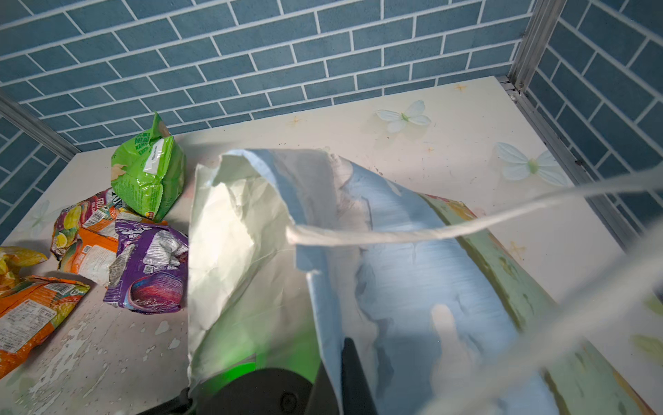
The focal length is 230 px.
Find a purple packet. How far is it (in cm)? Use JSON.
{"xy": [148, 268], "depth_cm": 35.2}
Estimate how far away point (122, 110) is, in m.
0.597
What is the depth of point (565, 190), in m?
0.351
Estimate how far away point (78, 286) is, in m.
0.396
